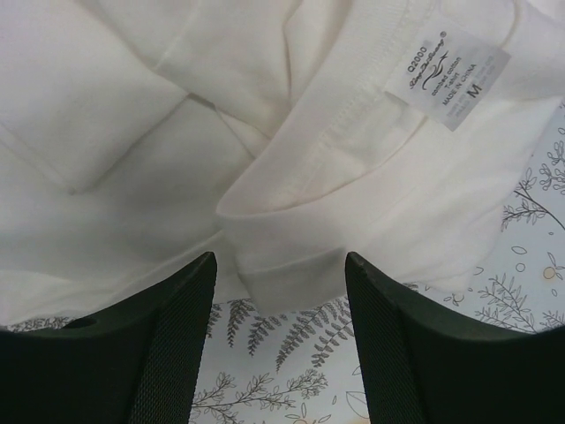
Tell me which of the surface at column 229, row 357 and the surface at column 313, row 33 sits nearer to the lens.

surface at column 313, row 33

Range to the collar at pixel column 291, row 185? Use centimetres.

15.6

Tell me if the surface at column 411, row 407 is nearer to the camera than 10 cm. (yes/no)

Yes.

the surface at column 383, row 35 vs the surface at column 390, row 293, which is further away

surface at column 383, row 35

